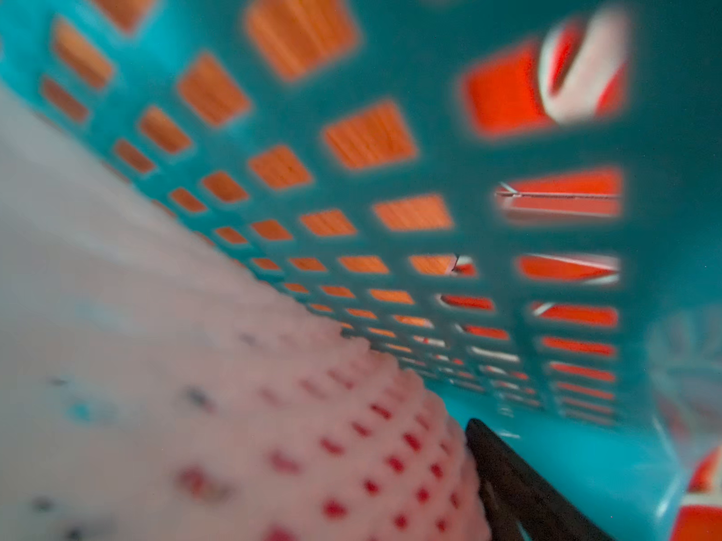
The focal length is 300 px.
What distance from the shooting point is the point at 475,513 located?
80 mm

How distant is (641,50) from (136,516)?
3.75 inches

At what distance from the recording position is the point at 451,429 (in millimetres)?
89

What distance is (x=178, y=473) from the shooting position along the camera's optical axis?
0.057m

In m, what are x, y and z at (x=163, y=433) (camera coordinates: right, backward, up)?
(-0.042, -0.060, -0.032)

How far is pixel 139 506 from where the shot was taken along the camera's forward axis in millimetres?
52

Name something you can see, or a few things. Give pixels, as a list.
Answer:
- netted apple (324,444)

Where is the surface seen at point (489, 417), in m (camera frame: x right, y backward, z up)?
(0.056, -0.145, -0.061)

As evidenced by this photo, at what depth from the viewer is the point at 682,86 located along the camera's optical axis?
0.035 m

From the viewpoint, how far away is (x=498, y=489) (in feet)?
0.275

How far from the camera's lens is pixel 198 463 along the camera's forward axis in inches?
2.32

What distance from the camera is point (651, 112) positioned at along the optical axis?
0.036 m
